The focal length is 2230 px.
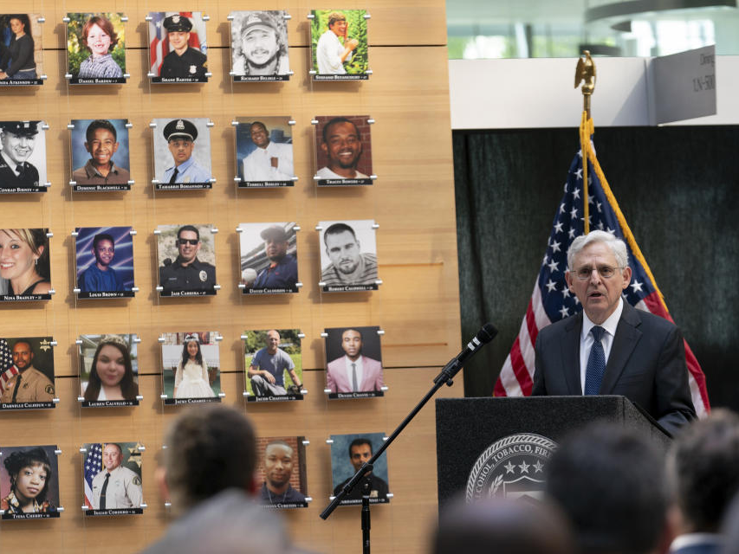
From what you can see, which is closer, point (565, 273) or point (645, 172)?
point (565, 273)

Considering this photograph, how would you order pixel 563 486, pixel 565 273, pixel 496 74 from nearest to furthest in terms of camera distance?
1. pixel 563 486
2. pixel 565 273
3. pixel 496 74

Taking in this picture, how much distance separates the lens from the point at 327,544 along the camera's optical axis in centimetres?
1084

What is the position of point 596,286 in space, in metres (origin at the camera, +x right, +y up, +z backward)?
(0.92, -0.04, -9.01)

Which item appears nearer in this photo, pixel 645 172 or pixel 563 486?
pixel 563 486

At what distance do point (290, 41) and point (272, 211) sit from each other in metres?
0.88

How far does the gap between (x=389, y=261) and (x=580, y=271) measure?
7.00ft

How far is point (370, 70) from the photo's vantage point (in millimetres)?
11219

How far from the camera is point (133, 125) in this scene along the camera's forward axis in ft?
36.1

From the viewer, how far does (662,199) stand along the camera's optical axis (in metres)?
13.4

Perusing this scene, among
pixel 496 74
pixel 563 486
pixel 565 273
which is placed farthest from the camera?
pixel 496 74

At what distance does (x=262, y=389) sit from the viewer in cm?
1085

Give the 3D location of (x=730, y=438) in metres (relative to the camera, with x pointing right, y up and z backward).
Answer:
(0.58, -0.26, -3.56)

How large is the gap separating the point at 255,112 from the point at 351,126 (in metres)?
0.49

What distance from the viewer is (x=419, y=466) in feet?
36.1

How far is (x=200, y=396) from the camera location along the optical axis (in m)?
10.8

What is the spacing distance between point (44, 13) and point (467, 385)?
3.62 meters

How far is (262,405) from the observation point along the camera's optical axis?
10.9m

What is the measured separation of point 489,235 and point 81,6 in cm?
327

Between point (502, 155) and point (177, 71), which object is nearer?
point (177, 71)

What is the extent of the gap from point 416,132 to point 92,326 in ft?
6.31

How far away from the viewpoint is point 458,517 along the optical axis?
7.86ft

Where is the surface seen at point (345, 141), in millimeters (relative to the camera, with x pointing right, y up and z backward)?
(-121, 677, -11109)
